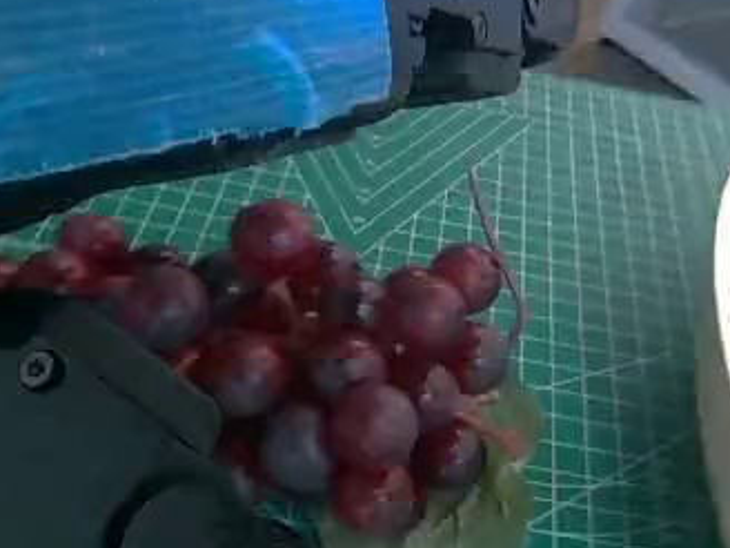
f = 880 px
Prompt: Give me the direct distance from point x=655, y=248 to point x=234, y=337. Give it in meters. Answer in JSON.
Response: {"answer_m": 0.189}

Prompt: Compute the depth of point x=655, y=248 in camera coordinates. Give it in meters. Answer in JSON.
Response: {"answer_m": 0.325}

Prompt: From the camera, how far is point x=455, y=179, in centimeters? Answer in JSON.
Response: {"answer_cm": 34.0}

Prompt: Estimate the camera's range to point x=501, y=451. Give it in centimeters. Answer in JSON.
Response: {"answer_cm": 21.8}

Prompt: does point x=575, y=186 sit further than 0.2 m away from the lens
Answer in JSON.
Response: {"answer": true}

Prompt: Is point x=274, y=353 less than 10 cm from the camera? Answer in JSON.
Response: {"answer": false}

